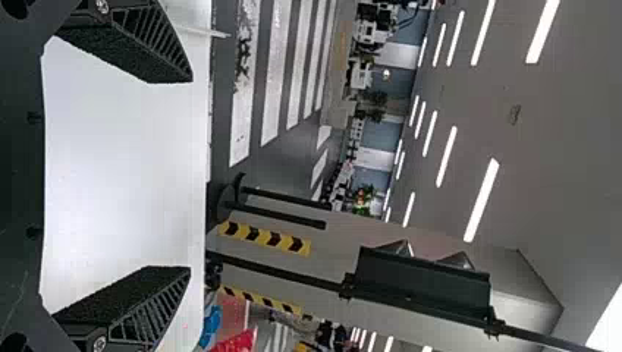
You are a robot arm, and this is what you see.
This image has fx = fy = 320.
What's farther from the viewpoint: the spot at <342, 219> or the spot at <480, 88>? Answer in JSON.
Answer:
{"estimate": "spot at <480, 88>"}
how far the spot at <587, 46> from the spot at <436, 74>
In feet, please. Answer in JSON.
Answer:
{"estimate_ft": 23.5}
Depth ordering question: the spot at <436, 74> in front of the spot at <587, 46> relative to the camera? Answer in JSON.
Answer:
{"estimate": false}
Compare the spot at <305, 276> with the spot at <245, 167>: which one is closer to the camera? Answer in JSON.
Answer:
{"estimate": "spot at <305, 276>"}
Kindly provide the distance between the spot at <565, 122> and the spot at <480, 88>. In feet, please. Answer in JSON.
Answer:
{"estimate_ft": 8.9}
